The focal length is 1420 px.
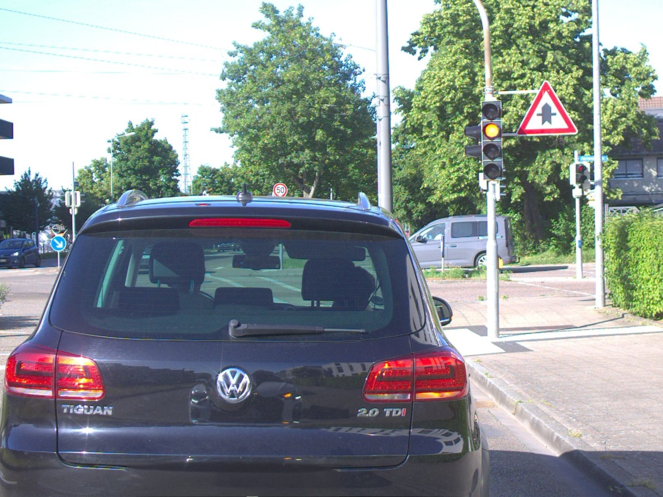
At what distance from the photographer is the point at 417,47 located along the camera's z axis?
173ft

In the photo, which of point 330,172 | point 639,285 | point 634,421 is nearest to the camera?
point 634,421

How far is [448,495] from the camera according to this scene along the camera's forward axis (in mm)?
4820

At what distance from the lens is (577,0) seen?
1958 inches

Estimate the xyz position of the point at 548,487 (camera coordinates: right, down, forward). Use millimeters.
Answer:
(1330, 1458, 8724)

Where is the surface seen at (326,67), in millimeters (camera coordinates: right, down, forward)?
(-225, -8411, 66395)

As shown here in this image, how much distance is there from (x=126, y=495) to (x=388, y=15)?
47.9 m

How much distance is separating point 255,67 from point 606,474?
199ft

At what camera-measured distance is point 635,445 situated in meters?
9.64

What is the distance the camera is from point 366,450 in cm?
462

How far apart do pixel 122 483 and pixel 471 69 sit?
149 feet

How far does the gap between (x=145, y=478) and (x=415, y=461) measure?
0.91m

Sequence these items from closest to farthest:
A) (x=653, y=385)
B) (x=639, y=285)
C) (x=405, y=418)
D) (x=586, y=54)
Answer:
1. (x=405, y=418)
2. (x=653, y=385)
3. (x=639, y=285)
4. (x=586, y=54)

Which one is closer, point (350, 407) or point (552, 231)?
point (350, 407)

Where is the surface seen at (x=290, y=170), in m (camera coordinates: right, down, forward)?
(-1.98, -3.79, 68.93)

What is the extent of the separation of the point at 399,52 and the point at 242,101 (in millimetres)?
19750

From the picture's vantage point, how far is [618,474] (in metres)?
8.60

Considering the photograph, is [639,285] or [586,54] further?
[586,54]

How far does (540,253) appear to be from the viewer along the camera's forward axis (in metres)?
51.9

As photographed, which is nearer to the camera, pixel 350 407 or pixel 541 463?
pixel 350 407

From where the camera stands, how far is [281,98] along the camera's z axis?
2637 inches

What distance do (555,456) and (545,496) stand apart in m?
1.68

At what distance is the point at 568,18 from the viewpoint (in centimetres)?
4936
